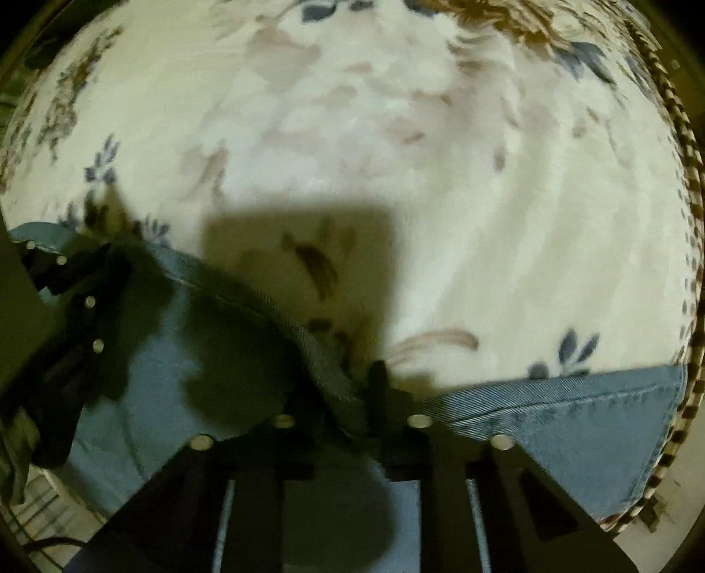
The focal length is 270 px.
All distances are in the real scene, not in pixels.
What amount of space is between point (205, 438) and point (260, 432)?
1.8cm

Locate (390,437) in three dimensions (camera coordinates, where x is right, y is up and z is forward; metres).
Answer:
(0.012, -0.042, 0.074)

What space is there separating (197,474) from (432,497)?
0.06 meters

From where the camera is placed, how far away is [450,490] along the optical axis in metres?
0.05

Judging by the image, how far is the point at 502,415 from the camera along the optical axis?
0.10m

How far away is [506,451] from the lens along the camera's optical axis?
0.200ft

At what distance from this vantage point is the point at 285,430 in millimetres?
76

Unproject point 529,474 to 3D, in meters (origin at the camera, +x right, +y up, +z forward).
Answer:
(0.049, -0.049, 0.051)

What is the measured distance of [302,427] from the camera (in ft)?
0.26

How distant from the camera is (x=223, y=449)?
6.3cm

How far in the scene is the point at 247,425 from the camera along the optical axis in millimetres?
104

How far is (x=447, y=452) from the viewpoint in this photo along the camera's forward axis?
65mm

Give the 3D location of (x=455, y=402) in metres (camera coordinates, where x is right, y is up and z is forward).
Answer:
(0.045, -0.045, 0.105)

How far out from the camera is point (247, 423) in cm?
10.4
